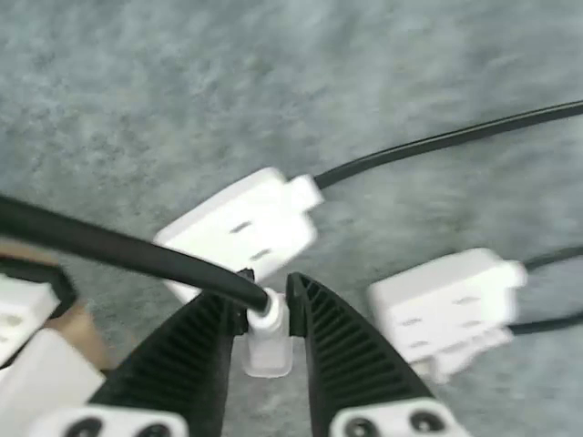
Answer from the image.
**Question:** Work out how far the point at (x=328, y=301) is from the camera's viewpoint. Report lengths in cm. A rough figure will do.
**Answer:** 12 centimeters

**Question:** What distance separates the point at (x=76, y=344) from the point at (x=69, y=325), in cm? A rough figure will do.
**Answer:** 1 centimeter

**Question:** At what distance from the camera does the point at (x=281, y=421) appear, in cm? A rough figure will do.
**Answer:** 19 centimeters

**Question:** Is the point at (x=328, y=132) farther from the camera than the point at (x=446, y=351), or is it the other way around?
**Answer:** the point at (x=446, y=351)

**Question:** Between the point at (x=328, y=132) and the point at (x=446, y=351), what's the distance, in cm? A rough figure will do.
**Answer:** 9 centimeters

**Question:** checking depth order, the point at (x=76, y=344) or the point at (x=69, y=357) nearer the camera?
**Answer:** the point at (x=69, y=357)

